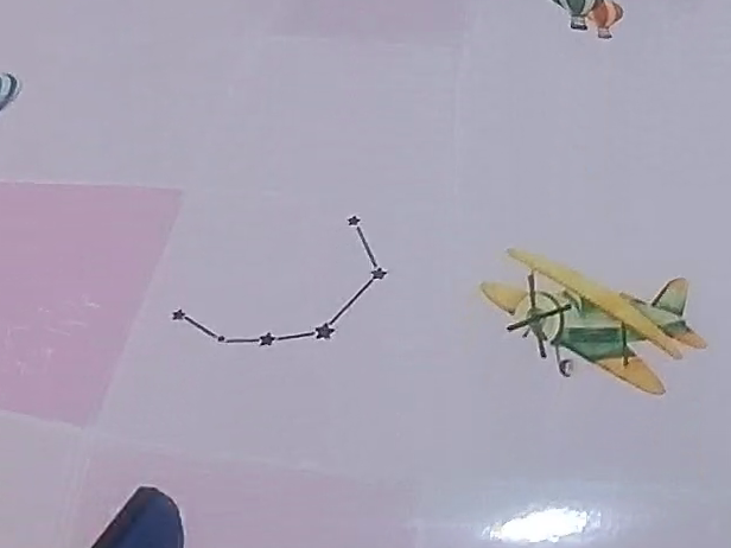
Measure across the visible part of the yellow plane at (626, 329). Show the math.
Real size ~ 6.9 cm
Edges: (495, 306), (705, 343)
Size in pixels = sqrt((705 - 495)**2 + (343 - 306)**2) = 213 px
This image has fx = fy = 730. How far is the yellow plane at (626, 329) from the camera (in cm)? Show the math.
Distance = focal length * real size / size in pixels = 730 * 6.9 / 213 = 23.6 cm
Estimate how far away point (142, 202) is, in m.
0.248
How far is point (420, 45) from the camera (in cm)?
31.6
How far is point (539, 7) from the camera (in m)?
0.344
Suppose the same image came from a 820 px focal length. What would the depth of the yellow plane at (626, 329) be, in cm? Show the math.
Distance = focal length * real size / size in pixels = 820 * 6.9 / 213 = 26.6 cm
